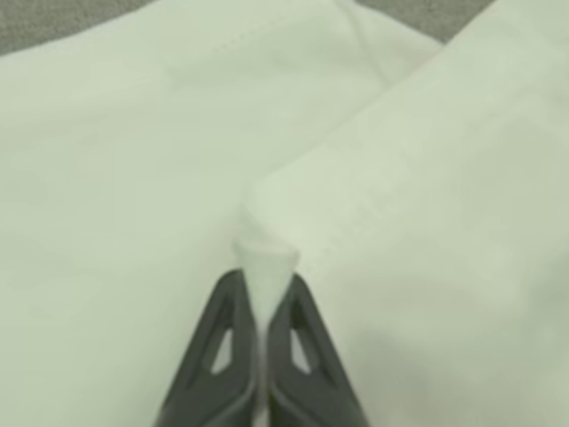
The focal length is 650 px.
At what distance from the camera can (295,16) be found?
14.1 cm

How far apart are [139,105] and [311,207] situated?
4.2cm

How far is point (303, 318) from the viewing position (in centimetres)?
9.2

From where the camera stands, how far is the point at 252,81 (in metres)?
0.137

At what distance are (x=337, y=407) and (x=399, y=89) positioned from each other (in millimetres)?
80

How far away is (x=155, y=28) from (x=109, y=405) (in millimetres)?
82

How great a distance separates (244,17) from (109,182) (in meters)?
0.048

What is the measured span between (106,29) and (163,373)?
78 millimetres

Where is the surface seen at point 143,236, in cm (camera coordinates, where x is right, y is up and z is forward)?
(-2.5, -0.4, 11.3)

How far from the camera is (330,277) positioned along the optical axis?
115 millimetres

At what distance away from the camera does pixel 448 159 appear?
0.437ft

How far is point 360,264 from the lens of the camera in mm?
117

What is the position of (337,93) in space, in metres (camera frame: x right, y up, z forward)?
(0.011, 0.025, 0.138)

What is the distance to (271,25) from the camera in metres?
0.140

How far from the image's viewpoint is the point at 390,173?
0.420 feet

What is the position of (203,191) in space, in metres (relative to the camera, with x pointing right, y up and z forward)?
(-0.015, 0.004, 0.120)

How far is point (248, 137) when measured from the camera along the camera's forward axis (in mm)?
129
